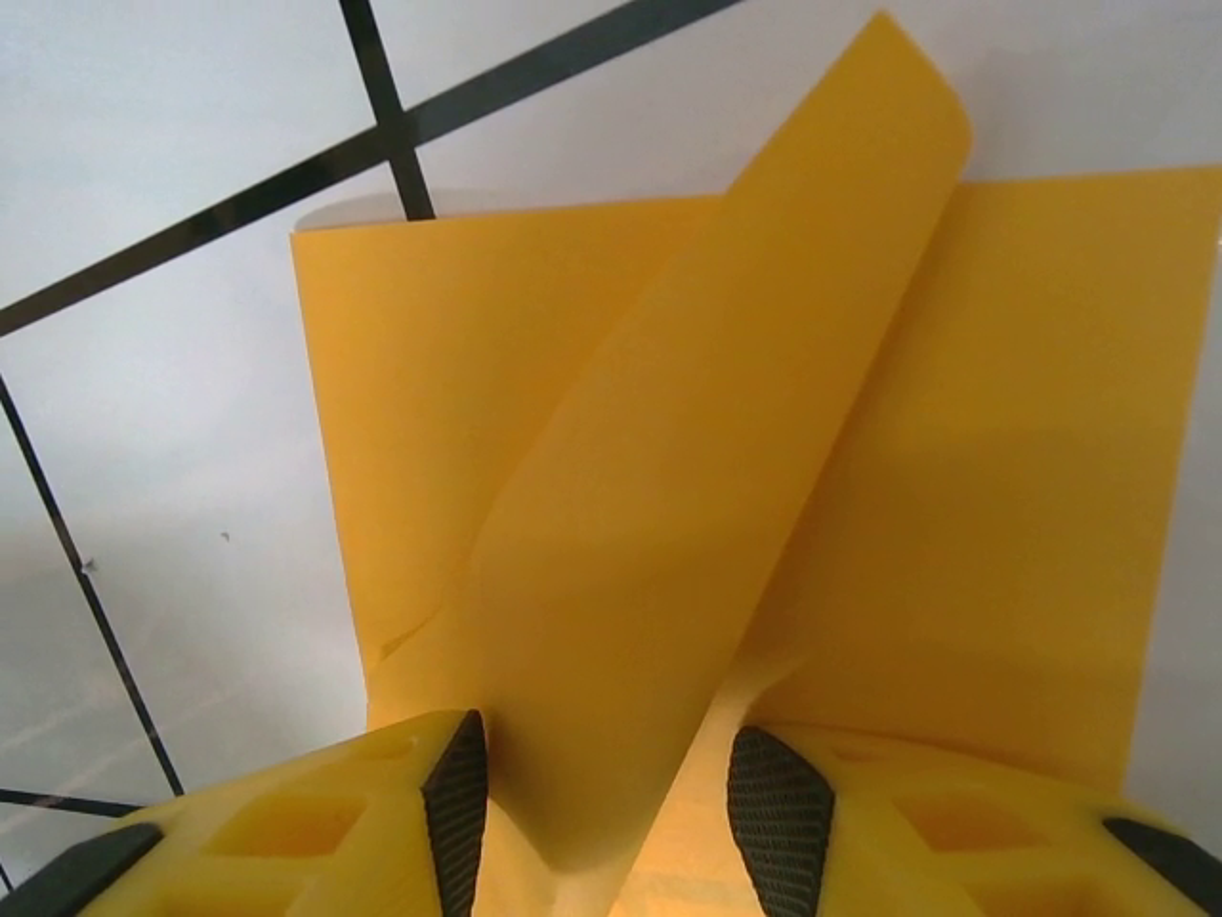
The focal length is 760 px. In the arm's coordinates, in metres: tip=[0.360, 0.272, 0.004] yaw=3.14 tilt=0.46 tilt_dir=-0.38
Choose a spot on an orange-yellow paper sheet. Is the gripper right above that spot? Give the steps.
Orange-yellow paper sheet: pixel (583, 409)
Going straight down, the gripper lands at: (627, 745)
Gap right in the image ≈ 0.000 m
Gap up in the image ≈ 0.043 m
Image right, in the arm's axes = (cos(yaw), sin(yaw)) = (cos(3.14), sin(3.14)) = (-1.000, 0.002)
Image up, in the arm's axes = (-sin(yaw), cos(yaw)) = (-0.002, -1.000)
Move = gap right × image right + gap up × image up = 0.000 × (-1.000, 0.002) + 0.043 × (-0.002, -1.000) = (0.000, -0.043) m
Goal = tip + move = (0.360, 0.272) + (0.000, -0.043) = (0.360, 0.229) m
Length of the move = √(0.000² + (-0.043)²) = 0.043 m
Lined up (within 0.02 m)? 0.043 ≥ 0.02, so no
